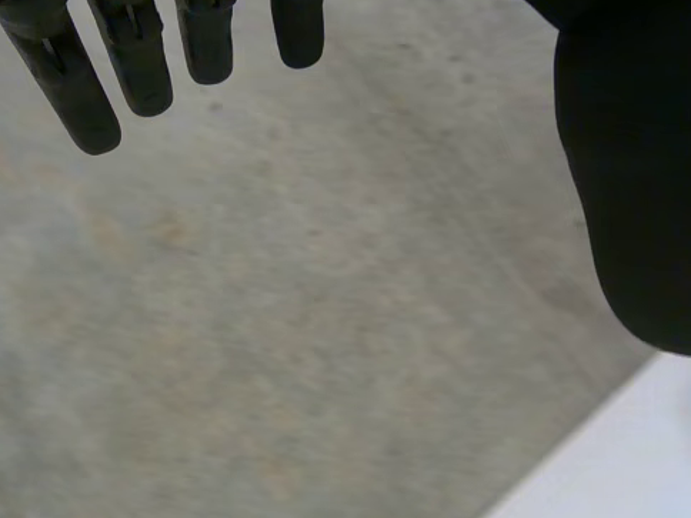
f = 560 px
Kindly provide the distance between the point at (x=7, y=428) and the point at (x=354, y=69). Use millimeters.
roughly 500 mm
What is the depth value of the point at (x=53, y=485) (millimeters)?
Roughly 488 mm.
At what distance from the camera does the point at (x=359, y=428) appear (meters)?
Around 0.535 m.
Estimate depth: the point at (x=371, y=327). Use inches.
I'd say 21.9 in.
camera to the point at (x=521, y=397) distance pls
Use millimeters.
The point at (x=521, y=397) sits about 562 mm away.
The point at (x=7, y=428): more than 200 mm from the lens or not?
yes
